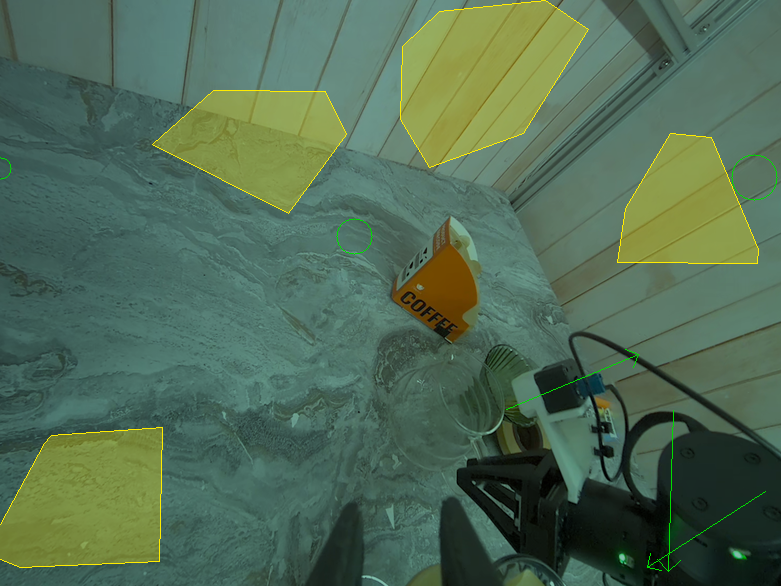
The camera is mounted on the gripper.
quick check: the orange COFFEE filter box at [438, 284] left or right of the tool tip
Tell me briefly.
Confirmed: right.
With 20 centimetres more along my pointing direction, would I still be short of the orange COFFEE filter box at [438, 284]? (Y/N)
Y
